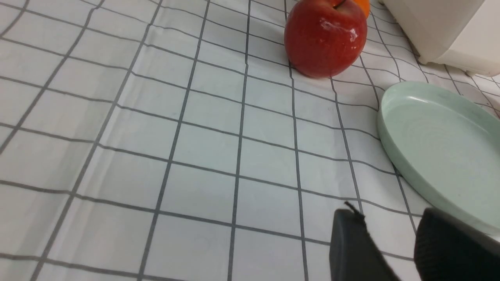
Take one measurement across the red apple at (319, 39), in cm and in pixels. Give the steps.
Real size ≈ 7.7 cm
Edges: (284, 39), (366, 39)
Size in the image = 366 - 284 = 82 px
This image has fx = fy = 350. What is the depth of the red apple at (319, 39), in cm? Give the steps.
Distance = focal length * real size / size in the image = 350 * 7.7 / 82 = 32.9 cm
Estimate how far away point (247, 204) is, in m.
0.231
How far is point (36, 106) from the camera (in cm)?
22.8
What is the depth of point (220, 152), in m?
0.254
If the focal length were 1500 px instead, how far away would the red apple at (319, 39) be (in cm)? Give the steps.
Distance = focal length * real size / size in the image = 1500 * 7.7 / 82 = 140.9 cm
